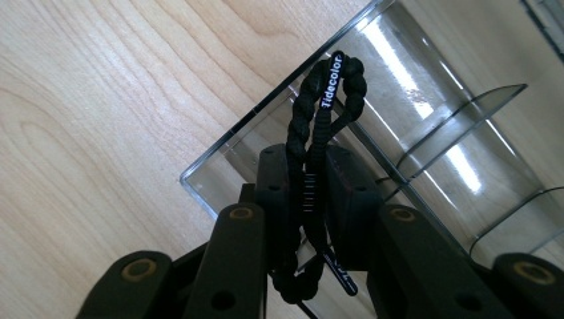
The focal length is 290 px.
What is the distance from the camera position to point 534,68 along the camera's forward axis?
134 millimetres

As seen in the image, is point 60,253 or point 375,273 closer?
point 375,273

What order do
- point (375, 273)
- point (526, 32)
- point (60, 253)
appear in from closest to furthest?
point (375, 273) → point (526, 32) → point (60, 253)

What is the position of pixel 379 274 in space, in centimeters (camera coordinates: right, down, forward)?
(2.4, 2.8, 7.1)

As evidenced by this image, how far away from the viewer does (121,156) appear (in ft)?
0.475

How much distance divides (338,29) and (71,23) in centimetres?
12.6

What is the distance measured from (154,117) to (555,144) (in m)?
0.195

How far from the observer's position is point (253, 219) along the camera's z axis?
69mm

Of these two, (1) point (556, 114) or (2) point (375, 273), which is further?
(1) point (556, 114)

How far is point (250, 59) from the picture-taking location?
5.38 inches

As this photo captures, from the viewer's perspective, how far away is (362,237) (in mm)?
77

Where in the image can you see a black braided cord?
(326,113)

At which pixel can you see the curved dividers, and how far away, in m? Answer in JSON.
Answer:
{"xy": [466, 113], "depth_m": 0.137}

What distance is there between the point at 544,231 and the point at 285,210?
0.151 meters

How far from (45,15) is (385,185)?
0.181 metres

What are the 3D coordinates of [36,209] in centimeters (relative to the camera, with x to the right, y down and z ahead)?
(-12.8, 2.6, 15.0)

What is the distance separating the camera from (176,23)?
135 mm

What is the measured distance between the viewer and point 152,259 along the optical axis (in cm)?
5.9

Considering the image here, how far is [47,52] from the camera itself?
0.138 m
